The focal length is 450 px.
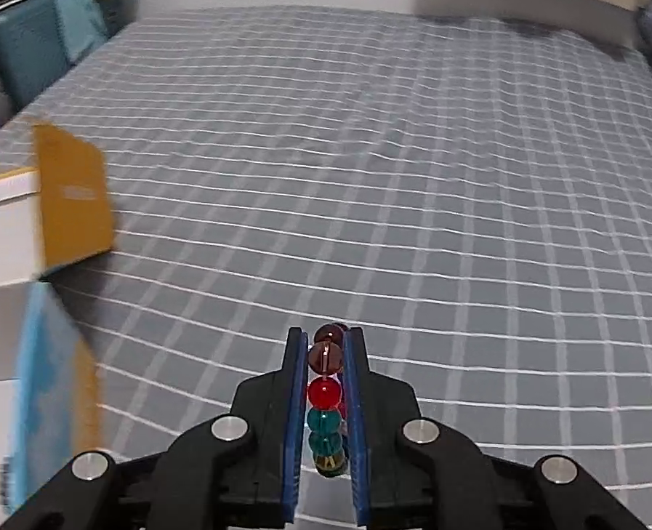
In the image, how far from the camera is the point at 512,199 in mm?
544

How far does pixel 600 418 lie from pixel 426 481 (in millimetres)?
335

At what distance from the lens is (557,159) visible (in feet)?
2.00

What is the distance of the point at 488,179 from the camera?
0.58 metres

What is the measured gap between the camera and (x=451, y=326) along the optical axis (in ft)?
1.30

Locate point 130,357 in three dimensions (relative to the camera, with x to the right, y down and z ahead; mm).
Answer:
(-177, 86, 375)

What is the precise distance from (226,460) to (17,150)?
2.924 ft

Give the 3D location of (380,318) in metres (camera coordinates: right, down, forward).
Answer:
(0.050, 0.049, 0.409)

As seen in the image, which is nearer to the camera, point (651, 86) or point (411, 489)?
point (411, 489)

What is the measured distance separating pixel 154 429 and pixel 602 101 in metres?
0.91

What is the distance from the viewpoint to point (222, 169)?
613 millimetres

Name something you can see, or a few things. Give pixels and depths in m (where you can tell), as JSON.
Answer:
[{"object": "multicoloured bead bracelet", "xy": [324, 407]}, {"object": "grey checked bedspread", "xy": [462, 211], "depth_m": 0.527}]

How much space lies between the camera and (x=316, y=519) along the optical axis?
27.5cm

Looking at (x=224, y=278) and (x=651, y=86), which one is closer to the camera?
(x=224, y=278)

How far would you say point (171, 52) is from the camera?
0.94m

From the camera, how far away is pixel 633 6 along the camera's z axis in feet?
2.18

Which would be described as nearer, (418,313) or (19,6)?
(418,313)

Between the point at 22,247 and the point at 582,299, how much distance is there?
0.65m
